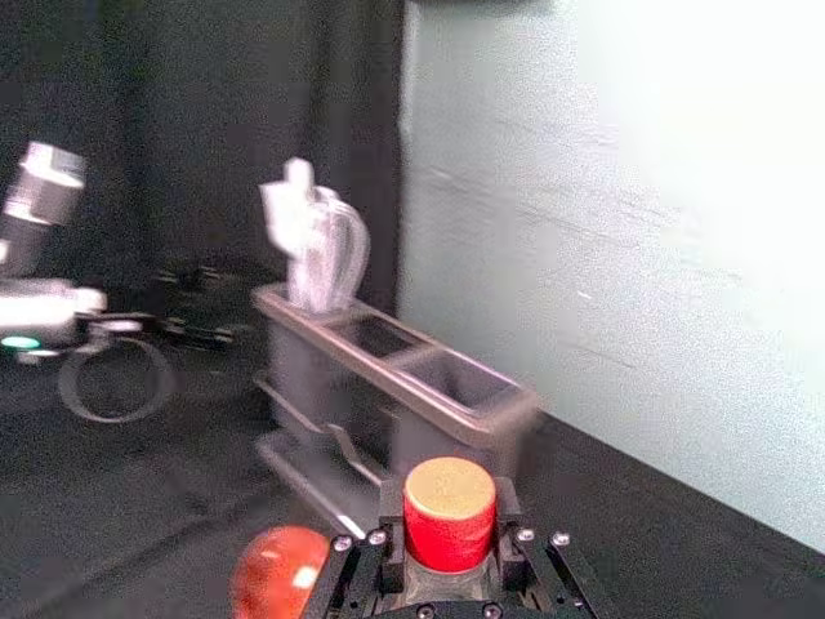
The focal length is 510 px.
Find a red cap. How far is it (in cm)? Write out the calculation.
Position in the image: (447, 490)
Opposite edges: (449, 458), (449, 571)
Span in pixels = 571 - 458 = 113 px
Actual span ~ 3.0 cm
Distance = focal length * actual span / span in pixels = 510 * 3.0 / 113 = 13.5 cm
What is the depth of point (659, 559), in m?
0.40
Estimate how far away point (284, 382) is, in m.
0.42
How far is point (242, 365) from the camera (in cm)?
60.5
